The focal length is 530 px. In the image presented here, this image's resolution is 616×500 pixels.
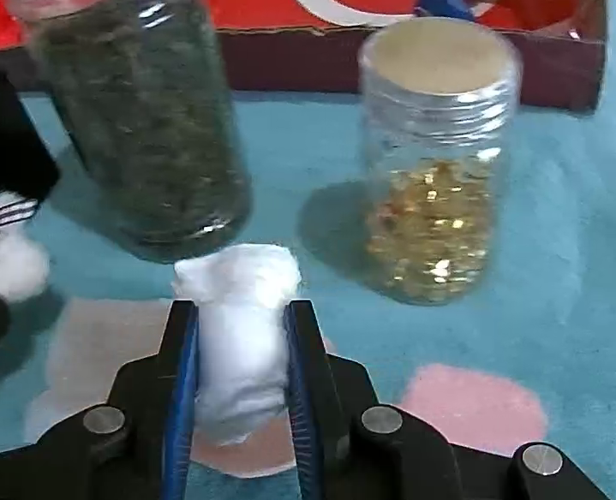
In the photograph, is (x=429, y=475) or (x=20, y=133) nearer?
(x=429, y=475)

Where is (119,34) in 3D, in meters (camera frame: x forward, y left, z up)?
(0.121, 0.047, 0.055)

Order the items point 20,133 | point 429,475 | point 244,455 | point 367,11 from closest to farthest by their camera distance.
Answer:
point 429,475
point 244,455
point 20,133
point 367,11

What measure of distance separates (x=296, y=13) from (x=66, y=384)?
0.241 meters

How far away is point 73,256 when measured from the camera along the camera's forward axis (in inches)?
7.66

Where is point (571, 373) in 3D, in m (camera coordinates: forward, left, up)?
(0.142, -0.079, -0.039)

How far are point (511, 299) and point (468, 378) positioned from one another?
0.104ft

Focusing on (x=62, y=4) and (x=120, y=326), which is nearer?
(x=62, y=4)

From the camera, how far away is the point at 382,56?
0.120 m

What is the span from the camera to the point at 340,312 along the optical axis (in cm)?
16.8

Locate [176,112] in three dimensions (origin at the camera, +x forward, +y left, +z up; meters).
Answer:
(0.146, 0.038, 0.040)

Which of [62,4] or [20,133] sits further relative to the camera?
[20,133]

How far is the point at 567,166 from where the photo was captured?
194 millimetres

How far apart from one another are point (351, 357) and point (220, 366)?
5.9 cm

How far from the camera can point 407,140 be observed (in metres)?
0.122

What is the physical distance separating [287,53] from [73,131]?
106 millimetres

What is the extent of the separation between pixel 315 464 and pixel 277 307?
0.045 meters

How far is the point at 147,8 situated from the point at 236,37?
9.6cm

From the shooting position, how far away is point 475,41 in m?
0.121

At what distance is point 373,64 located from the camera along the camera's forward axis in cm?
11.9

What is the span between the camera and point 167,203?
0.166 metres

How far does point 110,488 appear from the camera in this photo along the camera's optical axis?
2.64 inches

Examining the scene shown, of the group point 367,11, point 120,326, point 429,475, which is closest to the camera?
point 429,475
